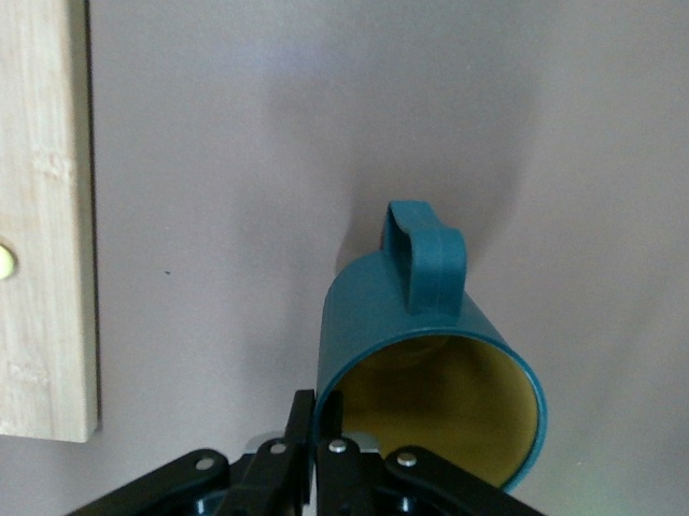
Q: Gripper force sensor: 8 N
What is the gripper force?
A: The gripper force sensor reads 8 N.
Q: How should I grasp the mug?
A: Grip it gently by the rim or the handle, and keep it steady as you lift.
Q: Tell me the distance from the viewpoint to the teal cup at (431, 344). [metres]
A: 0.229 m
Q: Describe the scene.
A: A blue mug with a yellow interior is on a plain grey surface, with its open end facing the camera. Black gripper fingers reach in from the bottom edge, close to the mug's rim. Part of a light wooden board is visible on the left.
Q: So which is further, the spot at pixel (355, 312) or the spot at pixel (538, 80)?
A: The spot at pixel (538, 80)
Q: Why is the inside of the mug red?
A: The inside of the mug is actually yellow, not red.
